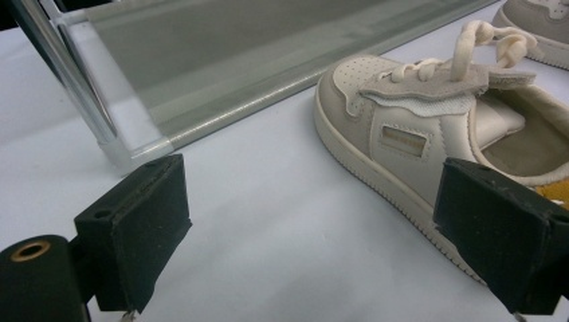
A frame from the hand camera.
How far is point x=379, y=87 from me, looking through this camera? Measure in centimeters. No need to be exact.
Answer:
The camera is 14 centimeters from point x=379, y=87.
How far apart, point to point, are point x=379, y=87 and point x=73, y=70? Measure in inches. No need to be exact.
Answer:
approx 6 inches
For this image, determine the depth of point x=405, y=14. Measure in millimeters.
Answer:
Its depth is about 312 millimeters.
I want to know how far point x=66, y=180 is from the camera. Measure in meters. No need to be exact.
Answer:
0.18 meters from the camera.
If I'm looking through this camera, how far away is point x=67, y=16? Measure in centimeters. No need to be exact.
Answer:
Point x=67, y=16 sits about 32 centimeters away.
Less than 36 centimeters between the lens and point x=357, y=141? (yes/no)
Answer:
yes
